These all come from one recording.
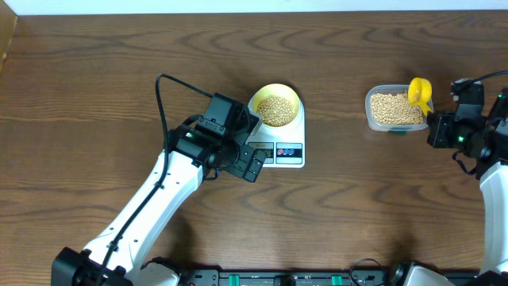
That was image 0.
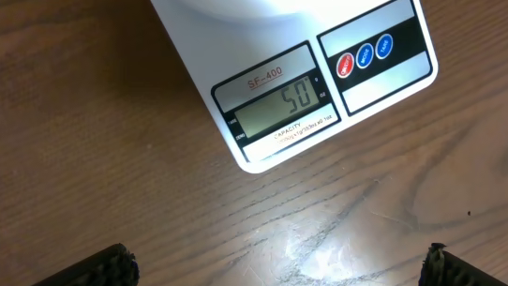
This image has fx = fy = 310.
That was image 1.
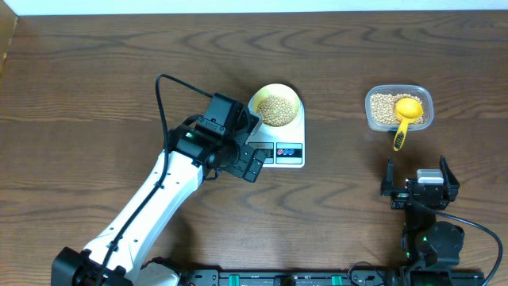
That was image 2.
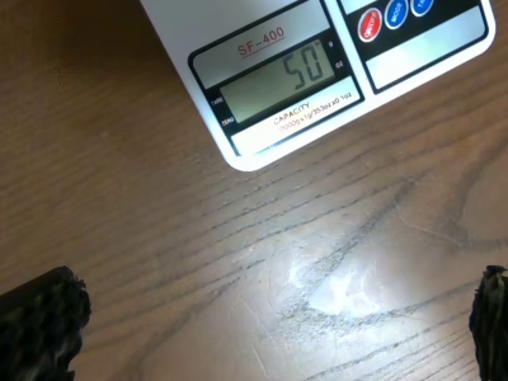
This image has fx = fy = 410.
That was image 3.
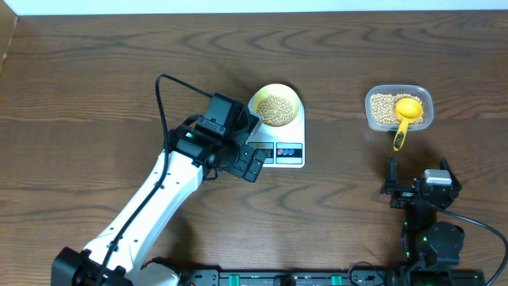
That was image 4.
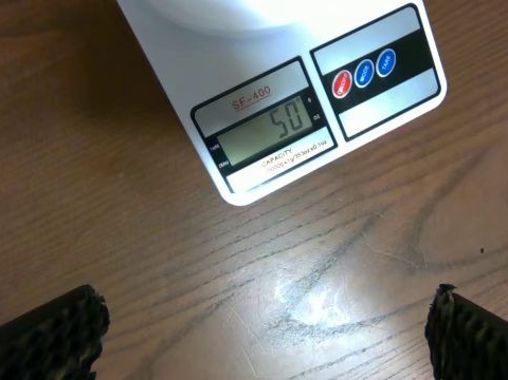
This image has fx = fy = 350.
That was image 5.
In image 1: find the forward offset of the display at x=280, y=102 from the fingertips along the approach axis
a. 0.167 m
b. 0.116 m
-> b. 0.116 m
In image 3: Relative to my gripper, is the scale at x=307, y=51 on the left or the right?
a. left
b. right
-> b. right
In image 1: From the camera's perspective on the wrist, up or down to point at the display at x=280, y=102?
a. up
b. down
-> a. up
